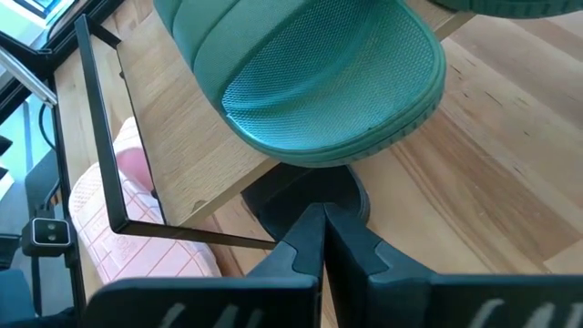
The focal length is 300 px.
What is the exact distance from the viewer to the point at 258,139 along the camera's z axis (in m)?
0.135

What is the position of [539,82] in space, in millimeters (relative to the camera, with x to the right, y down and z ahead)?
(204, -69, 248)

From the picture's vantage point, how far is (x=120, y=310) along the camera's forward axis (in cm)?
3.6

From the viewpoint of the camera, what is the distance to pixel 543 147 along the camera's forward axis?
231 millimetres

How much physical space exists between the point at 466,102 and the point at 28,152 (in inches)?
28.68

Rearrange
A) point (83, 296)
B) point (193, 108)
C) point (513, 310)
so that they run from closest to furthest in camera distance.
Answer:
point (513, 310)
point (193, 108)
point (83, 296)

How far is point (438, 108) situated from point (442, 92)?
0.596 ft

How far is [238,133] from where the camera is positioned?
0.465ft

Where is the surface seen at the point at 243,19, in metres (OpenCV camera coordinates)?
(-0.024, -0.064, 0.129)

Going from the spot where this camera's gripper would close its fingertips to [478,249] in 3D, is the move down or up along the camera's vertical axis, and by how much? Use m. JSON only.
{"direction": "down", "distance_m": 0.047}

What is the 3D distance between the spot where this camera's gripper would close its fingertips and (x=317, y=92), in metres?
0.057

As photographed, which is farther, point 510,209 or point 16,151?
point 16,151

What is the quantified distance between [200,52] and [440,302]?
0.140 metres

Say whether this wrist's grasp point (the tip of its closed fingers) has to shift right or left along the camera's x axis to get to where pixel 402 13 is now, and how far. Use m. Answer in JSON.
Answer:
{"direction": "right", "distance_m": 0.033}

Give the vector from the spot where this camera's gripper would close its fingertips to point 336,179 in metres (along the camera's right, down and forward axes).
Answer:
(0.023, -0.006, 0.148)

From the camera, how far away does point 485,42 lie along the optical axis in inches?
10.94

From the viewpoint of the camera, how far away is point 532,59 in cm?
25.6

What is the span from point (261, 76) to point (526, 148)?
0.731ft

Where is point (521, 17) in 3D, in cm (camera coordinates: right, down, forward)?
(8.7, -5.7, 11.4)

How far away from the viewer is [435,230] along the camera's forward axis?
0.243 meters

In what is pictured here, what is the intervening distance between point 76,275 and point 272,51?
1.446 feet

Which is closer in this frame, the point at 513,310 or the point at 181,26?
the point at 513,310

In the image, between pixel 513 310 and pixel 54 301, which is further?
pixel 54 301

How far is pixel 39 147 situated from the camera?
1.796ft

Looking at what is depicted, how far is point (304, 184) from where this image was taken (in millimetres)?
263

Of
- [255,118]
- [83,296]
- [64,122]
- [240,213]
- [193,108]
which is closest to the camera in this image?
[255,118]
